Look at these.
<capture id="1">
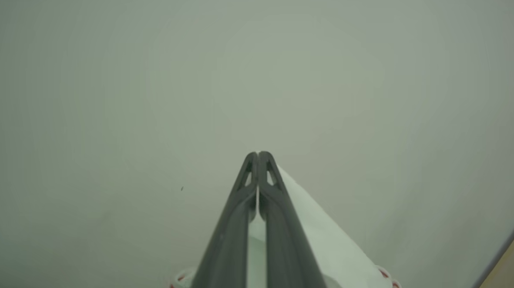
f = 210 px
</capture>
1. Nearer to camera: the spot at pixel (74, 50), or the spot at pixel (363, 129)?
The spot at pixel (74, 50).
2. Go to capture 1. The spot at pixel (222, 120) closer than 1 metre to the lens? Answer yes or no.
Yes.
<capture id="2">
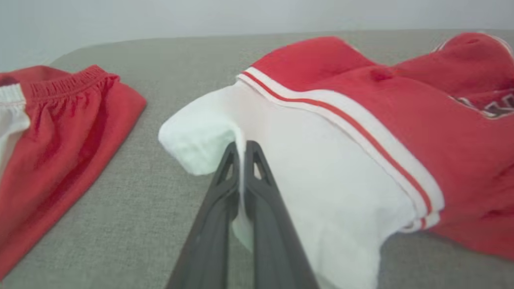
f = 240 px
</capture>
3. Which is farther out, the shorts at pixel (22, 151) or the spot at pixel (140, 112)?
The spot at pixel (140, 112).
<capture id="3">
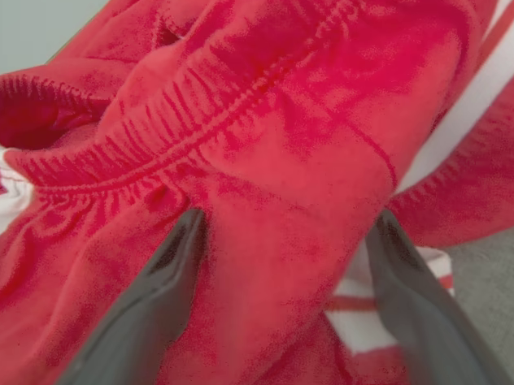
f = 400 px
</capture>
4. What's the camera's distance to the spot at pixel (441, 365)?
0.067 metres.
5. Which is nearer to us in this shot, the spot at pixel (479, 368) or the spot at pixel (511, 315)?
The spot at pixel (479, 368).
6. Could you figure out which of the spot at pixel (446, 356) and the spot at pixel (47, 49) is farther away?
The spot at pixel (47, 49).
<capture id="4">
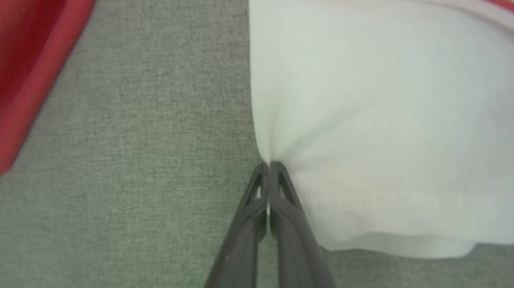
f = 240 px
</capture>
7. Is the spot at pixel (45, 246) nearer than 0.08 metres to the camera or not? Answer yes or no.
No.
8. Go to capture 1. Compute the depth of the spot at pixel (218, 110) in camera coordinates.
0.398 metres.
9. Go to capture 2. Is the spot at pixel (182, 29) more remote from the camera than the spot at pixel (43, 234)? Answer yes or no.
Yes.
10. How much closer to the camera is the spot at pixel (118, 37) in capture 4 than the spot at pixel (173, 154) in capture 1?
0.268 metres.
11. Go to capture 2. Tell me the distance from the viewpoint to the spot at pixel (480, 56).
0.191 metres.
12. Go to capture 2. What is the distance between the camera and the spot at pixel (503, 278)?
0.136 metres.
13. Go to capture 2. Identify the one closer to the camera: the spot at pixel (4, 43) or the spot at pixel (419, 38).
The spot at pixel (419, 38).
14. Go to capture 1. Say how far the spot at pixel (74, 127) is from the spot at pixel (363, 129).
0.517 metres.
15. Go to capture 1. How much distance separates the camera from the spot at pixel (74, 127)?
0.330 metres.
